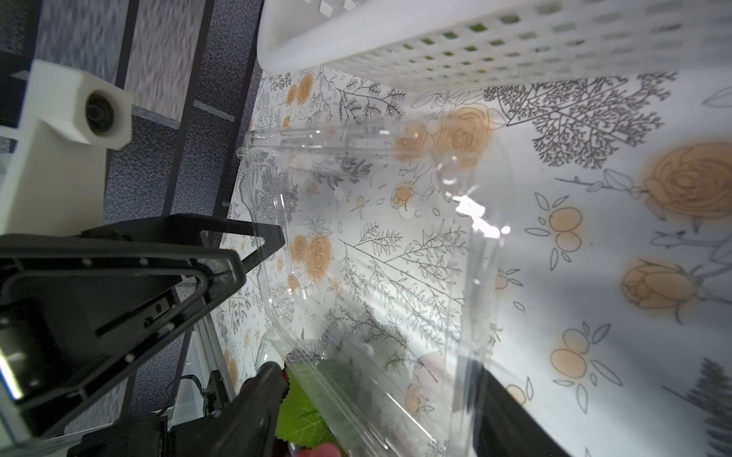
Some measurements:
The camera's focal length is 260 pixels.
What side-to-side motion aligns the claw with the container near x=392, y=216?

0.017 meters right.

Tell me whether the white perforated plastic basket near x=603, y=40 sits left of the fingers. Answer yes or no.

No.

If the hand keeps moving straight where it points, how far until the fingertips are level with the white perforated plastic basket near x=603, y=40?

0.039 meters.

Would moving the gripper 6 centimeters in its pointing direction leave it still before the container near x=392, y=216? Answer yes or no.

Yes.

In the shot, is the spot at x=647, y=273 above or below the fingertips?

Above.

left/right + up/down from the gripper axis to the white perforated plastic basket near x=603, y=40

0.076 meters right; 0.102 meters up.

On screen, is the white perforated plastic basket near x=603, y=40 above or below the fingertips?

Above.

